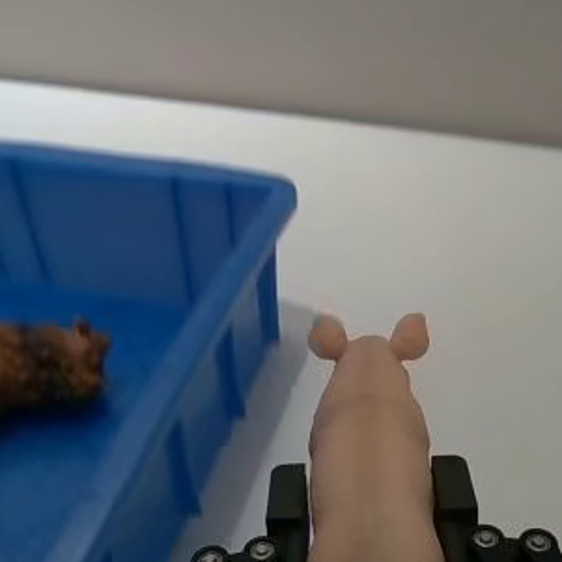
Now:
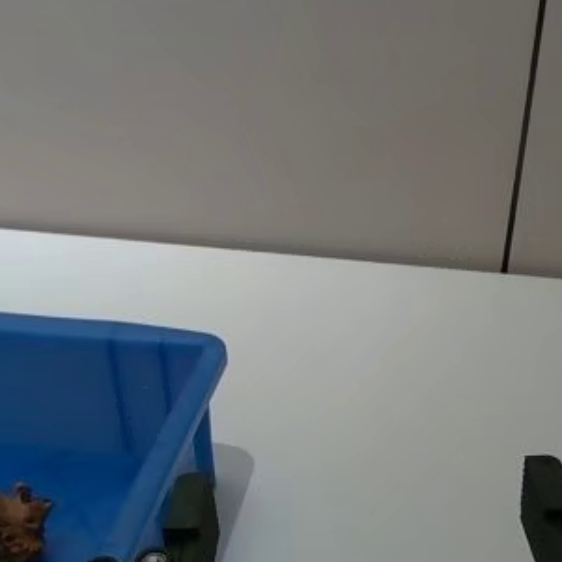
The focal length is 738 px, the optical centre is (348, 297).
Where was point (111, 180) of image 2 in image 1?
[182, 38]
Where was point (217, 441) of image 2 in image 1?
[285, 295]
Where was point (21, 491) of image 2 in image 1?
[80, 326]
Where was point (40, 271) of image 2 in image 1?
[108, 130]
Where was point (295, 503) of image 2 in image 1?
hidden
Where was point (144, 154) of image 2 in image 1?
[217, 10]
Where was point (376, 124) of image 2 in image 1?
out of view
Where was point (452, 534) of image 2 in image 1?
[527, 407]
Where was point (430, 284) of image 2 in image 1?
[515, 160]
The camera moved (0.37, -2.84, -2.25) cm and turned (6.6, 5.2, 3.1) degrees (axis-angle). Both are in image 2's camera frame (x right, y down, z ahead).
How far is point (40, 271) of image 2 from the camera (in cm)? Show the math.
Same point in image 1: (108, 130)
Lens distortion: small
With the camera's turn undone = (108, 130) rotated by (-6.6, -5.2, -3.1) degrees = (30, 228)
Shift in y = 228 - 271 = -43 px
Pixels from centre = 228 - 297 = -69 px
Depth = (focal length * move down - pixels from centre * move ahead) / shift = (738 * (-2.84) - (-69) * (-2.25)) / (-43) = (-2095.92 - 155.25) / (-43) = -2251.17 / (-43) = 52.4 cm
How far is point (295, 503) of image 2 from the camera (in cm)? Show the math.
Same point in image 1: hidden, so can't triangulate
Depth ≈ 34.0 cm
